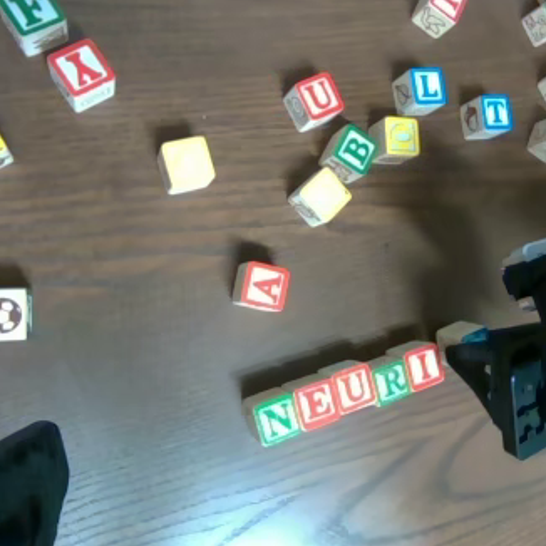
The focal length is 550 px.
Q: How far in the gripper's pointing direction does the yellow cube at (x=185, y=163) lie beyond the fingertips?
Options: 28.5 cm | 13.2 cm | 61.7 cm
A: 28.5 cm
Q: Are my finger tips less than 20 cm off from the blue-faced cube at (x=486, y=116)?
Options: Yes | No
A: No
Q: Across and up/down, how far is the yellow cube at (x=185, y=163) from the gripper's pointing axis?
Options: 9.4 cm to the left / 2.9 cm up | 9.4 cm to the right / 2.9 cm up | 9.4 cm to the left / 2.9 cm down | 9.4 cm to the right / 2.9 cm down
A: 9.4 cm to the left / 2.9 cm down
